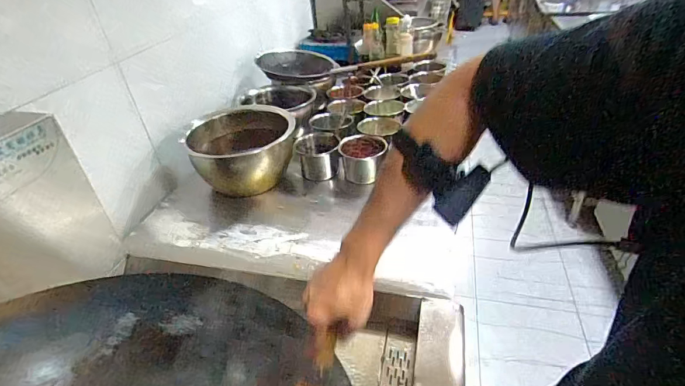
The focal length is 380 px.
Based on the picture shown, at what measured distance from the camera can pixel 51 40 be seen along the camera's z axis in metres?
0.862

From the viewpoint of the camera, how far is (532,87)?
1.206ft

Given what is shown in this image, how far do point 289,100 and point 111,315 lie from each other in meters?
0.945

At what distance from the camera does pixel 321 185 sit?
42.62 inches

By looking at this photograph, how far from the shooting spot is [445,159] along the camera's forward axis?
401 mm

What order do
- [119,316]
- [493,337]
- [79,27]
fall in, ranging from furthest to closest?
[493,337] > [79,27] > [119,316]

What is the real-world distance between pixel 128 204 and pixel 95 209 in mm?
131

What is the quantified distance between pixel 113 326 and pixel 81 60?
65.5 centimetres

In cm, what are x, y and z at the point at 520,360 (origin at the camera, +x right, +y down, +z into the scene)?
(64.5, 60.7, 137.7)

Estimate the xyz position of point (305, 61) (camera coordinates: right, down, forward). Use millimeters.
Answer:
(-147, -528, 1528)

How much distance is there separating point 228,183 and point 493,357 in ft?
3.698

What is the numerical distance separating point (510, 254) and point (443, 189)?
4.807 feet

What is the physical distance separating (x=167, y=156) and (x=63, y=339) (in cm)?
59.8

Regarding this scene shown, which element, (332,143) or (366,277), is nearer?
(366,277)

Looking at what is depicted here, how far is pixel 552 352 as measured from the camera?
4.587 ft

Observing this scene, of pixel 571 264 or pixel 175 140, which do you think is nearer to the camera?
pixel 175 140

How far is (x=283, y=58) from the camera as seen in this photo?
1492 mm

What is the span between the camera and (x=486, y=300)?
1.571 metres

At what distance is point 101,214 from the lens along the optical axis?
0.826 m

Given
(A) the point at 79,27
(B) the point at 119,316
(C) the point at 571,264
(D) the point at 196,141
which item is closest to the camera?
(B) the point at 119,316

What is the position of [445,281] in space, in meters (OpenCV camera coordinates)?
(0.449, 0.383, 1.654)

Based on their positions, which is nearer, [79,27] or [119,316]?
[119,316]

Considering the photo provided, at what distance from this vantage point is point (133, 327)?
627mm
